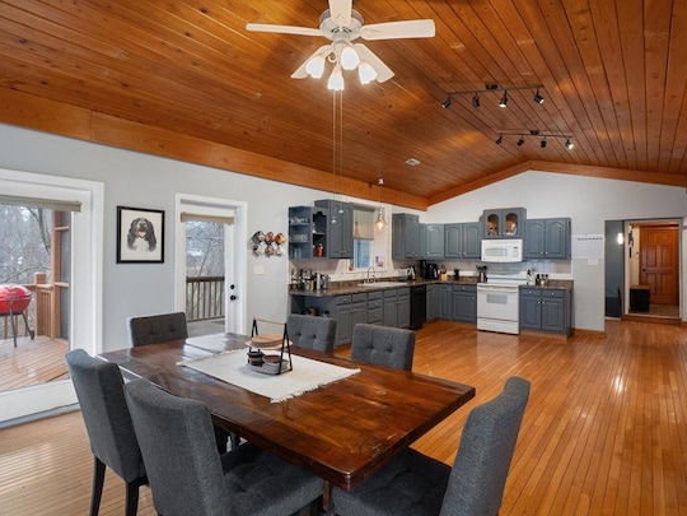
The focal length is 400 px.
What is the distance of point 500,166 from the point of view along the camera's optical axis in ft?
23.9

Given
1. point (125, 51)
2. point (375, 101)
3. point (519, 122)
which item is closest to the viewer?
point (125, 51)

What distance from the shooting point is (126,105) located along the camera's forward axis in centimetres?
353

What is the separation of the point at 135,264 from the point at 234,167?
1586mm

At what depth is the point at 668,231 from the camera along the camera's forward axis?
9384mm

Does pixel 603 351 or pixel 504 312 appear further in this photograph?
pixel 504 312

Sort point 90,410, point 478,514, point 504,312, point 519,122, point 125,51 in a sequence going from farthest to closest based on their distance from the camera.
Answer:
point 504,312 > point 519,122 > point 125,51 > point 90,410 > point 478,514

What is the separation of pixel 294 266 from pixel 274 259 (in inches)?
18.0

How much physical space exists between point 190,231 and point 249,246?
74 centimetres

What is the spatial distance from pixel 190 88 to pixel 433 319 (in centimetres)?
608

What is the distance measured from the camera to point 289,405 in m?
1.74

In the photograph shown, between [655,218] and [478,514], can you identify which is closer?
[478,514]

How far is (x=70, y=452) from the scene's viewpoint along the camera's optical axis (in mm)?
2878

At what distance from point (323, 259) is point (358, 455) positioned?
4939 mm

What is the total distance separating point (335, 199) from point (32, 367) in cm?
421

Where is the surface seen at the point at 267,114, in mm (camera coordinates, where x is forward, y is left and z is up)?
(4101, 773, 1474)

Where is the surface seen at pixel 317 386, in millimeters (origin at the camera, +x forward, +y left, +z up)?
(1956, 127, -632)

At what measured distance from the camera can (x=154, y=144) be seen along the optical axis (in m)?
3.99

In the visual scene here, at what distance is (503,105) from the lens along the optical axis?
403cm

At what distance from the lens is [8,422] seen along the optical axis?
10.7ft

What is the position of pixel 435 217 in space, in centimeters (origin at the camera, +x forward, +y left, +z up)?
(852, -200, 88)

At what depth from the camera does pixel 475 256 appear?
7.74 metres

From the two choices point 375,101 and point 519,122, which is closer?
point 375,101
